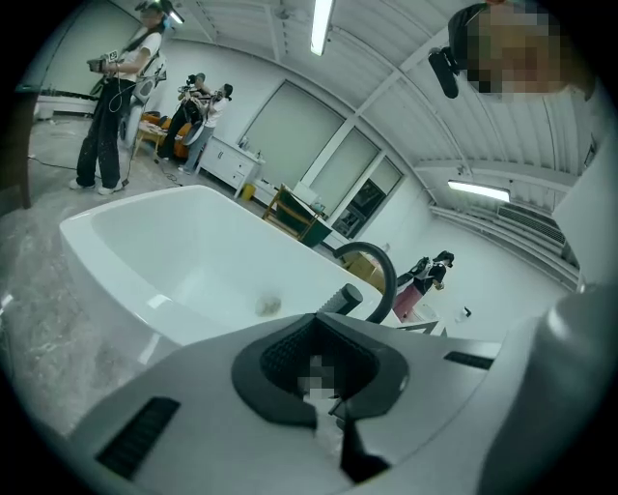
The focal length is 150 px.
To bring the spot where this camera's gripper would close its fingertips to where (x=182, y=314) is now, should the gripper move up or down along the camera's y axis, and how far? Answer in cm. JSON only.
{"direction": "down", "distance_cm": 28.2}

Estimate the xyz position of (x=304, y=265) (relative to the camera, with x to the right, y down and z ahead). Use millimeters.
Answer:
(-38, 119, 885)

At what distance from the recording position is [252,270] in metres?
0.82

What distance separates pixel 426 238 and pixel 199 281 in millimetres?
4519

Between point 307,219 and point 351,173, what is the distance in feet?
5.15

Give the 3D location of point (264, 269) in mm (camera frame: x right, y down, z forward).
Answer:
(-277, 138, 837)

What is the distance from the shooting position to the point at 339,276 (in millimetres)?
955

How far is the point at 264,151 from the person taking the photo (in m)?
2.56

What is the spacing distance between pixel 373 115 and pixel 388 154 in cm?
89.0

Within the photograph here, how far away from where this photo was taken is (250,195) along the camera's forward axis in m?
2.58

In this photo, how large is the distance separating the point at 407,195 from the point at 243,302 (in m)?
3.85

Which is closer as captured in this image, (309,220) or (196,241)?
(196,241)

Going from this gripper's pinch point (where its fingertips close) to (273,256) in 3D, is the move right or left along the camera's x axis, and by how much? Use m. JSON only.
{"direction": "left", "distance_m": 0.224}

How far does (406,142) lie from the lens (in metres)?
2.24

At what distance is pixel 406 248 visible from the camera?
3535 millimetres

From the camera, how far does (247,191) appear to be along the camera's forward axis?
2.50m

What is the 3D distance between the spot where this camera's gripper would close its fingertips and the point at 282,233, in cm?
74.0

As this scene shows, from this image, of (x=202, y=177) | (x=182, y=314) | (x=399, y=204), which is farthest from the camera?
(x=399, y=204)

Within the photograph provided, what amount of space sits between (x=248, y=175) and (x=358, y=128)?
237.8 cm

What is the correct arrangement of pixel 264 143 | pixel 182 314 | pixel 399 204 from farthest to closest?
1. pixel 399 204
2. pixel 264 143
3. pixel 182 314

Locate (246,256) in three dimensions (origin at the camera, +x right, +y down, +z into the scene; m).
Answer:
(-0.371, 0.062, 0.802)

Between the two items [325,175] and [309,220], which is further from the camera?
[325,175]

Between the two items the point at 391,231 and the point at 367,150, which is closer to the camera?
the point at 367,150

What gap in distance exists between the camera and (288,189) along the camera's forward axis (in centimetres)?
210.3

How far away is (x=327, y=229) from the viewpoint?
2.51 metres

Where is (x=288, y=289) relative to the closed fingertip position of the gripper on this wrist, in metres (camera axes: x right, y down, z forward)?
(-0.150, 0.222, 0.783)

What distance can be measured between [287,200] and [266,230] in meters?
1.56
